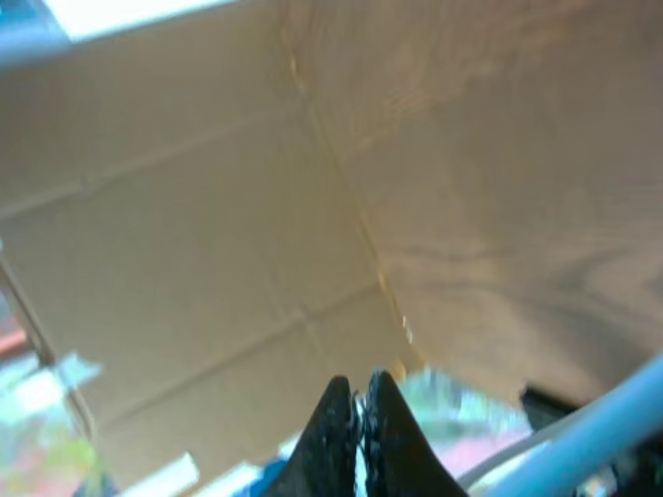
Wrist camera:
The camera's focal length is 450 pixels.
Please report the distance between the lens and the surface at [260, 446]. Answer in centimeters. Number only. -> 84.6
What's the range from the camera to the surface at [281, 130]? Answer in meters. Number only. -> 0.851
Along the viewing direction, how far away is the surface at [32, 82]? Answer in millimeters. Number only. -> 742
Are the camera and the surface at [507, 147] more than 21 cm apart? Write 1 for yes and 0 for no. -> 1
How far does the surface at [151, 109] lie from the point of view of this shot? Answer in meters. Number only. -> 0.786
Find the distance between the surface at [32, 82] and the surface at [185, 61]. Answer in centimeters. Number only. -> 24.4
